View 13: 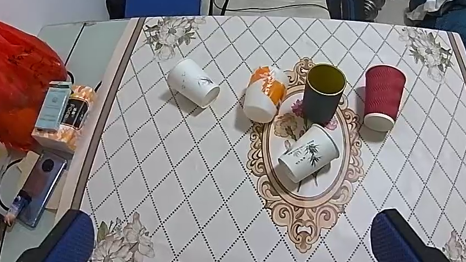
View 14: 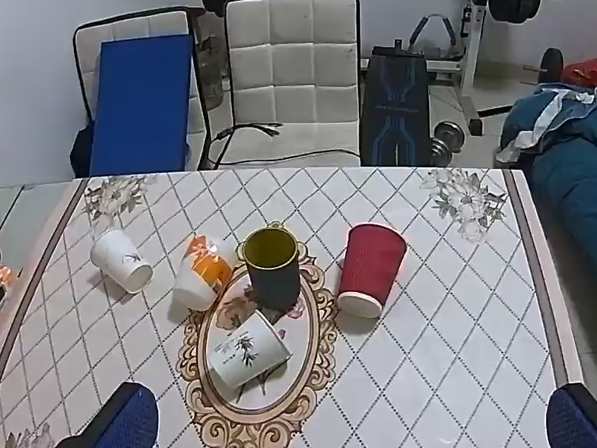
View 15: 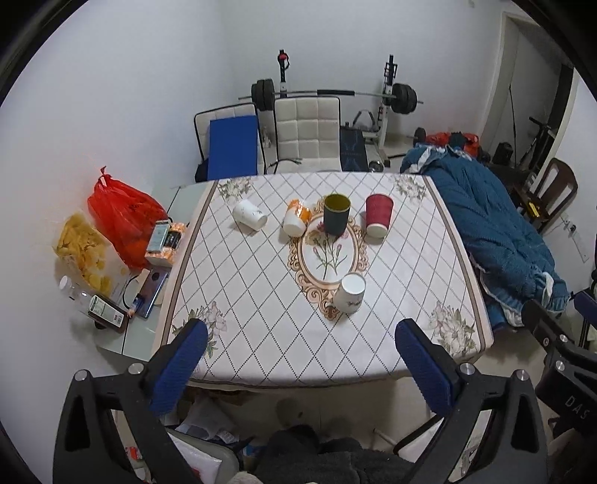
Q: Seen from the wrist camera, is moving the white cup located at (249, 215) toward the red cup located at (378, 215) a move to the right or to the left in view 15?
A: right
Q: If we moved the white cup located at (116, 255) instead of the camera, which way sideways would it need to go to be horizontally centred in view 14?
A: right
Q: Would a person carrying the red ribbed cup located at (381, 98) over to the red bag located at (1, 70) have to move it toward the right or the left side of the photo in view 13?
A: left
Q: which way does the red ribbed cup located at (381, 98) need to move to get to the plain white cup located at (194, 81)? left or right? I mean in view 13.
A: left
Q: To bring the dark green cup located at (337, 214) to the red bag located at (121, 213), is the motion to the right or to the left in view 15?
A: left
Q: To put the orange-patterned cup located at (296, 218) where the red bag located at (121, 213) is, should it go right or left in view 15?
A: left
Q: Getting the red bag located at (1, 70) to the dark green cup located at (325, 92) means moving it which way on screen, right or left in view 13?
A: right
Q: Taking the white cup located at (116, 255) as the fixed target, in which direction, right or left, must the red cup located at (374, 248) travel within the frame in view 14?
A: left
